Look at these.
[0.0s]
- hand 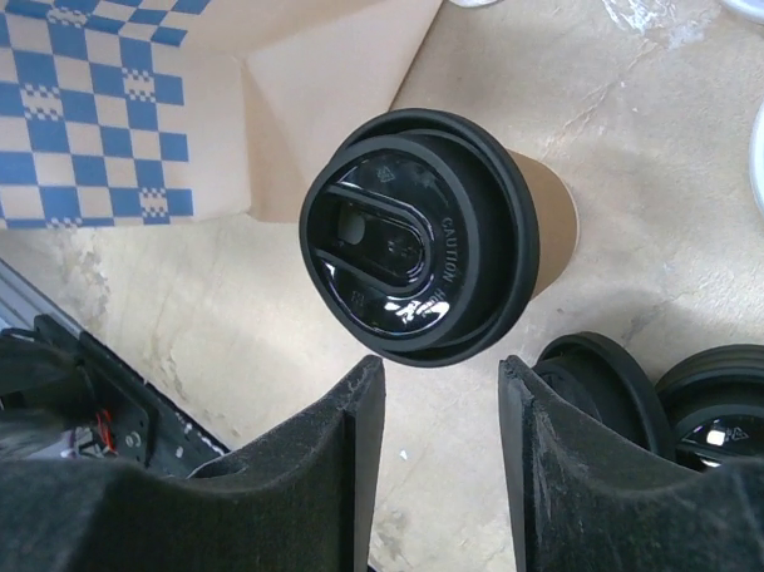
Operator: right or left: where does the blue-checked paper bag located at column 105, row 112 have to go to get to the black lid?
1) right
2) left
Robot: 1)
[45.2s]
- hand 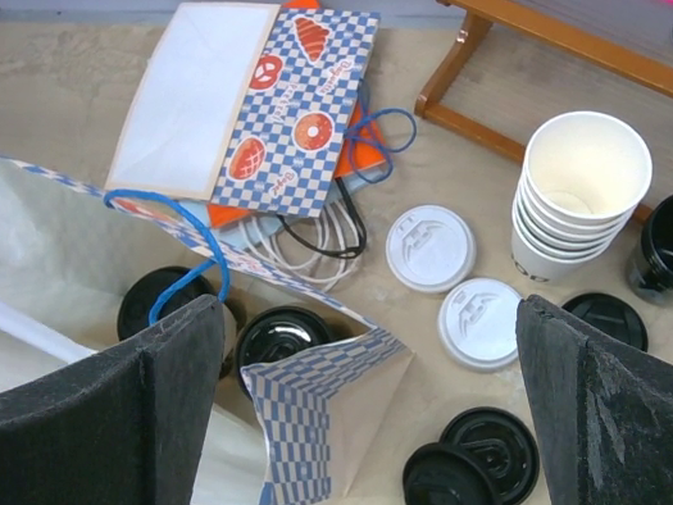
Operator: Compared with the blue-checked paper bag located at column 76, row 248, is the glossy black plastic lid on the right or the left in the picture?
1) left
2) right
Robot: 2)
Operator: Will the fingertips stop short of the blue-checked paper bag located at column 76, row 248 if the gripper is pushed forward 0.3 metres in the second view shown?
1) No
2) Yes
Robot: 1)
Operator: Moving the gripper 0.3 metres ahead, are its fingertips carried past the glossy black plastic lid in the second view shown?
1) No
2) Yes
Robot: 2)
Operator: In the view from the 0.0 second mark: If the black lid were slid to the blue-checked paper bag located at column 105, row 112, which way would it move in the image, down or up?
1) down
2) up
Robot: 2)
